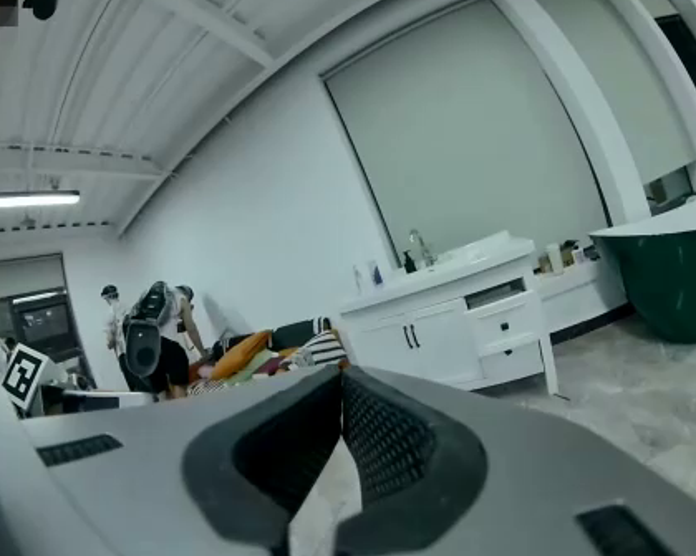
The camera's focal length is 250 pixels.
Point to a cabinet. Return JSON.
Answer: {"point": [444, 323]}
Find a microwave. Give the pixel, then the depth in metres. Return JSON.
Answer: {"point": null, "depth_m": null}
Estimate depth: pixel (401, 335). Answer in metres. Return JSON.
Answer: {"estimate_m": 1.28}
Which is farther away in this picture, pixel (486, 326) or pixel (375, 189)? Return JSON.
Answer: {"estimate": "pixel (375, 189)"}
